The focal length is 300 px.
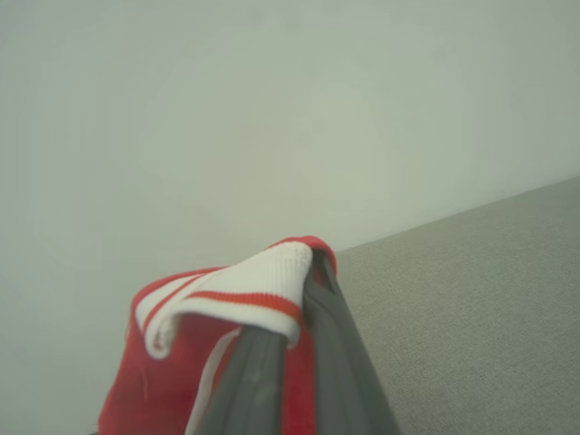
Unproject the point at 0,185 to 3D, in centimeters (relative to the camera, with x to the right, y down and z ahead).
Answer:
(-44.0, -4.9, 46.8)

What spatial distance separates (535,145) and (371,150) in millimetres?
363

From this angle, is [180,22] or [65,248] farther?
[65,248]

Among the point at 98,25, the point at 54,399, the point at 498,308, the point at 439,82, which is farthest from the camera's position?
the point at 54,399

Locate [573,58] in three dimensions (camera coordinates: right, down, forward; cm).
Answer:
(53.5, -30.5, 51.7)

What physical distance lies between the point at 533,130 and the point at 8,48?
0.88 m

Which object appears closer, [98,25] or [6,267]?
[98,25]

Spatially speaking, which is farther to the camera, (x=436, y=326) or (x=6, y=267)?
(x=6, y=267)

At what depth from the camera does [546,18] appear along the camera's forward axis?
0.48 metres

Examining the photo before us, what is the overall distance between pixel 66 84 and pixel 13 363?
536mm

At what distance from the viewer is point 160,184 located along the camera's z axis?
1.649 ft

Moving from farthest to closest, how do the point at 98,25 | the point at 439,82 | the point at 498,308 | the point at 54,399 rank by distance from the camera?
the point at 54,399
the point at 439,82
the point at 98,25
the point at 498,308

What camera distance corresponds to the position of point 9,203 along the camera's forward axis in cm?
47.8

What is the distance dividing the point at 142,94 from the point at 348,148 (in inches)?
13.01

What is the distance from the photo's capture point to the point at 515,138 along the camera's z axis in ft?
1.83

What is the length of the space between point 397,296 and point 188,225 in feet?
1.21

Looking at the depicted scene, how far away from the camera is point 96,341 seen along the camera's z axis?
0.58 m

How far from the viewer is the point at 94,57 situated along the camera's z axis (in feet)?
1.42

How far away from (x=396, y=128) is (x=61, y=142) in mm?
533

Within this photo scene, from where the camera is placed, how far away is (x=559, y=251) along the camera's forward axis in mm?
337

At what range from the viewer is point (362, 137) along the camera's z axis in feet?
1.72

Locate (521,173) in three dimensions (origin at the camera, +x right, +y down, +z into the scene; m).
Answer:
(0.492, -0.096, 0.590)

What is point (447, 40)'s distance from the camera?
47.9cm
